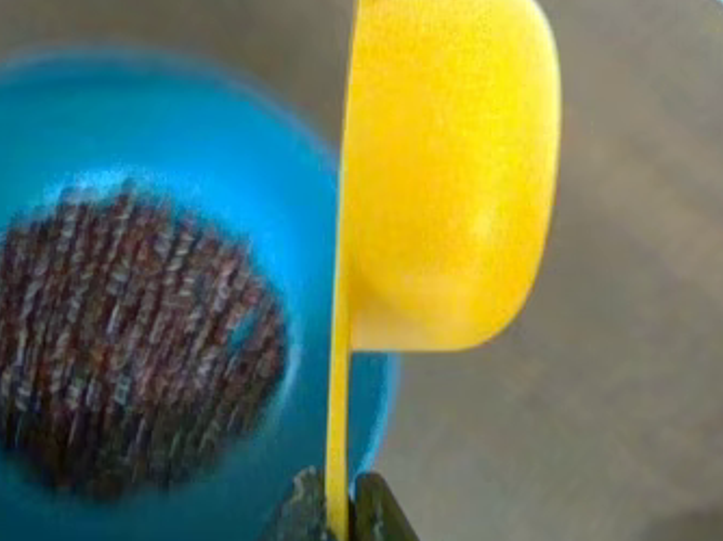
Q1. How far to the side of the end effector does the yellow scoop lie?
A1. 0.6 in to the right.

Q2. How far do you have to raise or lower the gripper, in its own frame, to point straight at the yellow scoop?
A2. 1.8 in up.

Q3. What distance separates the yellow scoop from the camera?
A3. 3.9 in.

